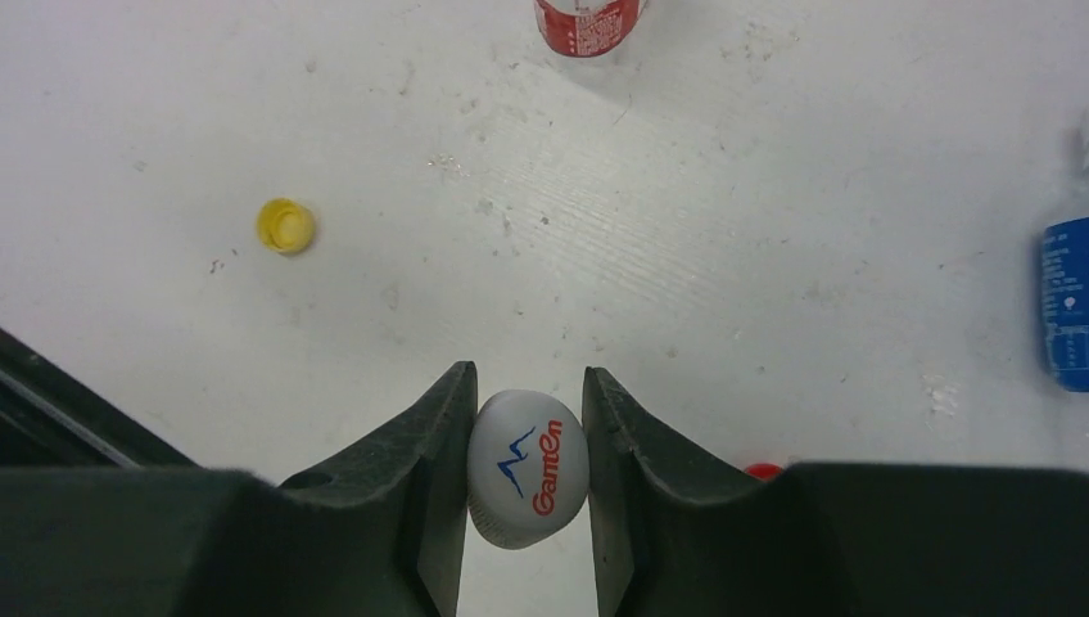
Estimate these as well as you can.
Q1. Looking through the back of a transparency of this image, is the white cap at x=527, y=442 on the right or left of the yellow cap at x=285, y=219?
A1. left

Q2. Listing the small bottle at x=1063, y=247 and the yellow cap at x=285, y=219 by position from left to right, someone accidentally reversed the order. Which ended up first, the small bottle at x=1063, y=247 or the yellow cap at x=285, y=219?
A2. the small bottle

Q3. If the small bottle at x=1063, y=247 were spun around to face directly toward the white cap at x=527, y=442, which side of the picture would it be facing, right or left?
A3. left

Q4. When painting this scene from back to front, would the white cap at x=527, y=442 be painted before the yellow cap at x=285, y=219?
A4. no

